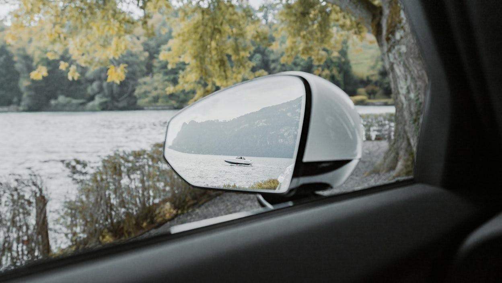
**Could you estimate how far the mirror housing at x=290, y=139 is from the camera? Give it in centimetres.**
Roughly 68.8cm.

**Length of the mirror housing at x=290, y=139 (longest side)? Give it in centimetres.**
I'd guess 25.0cm.

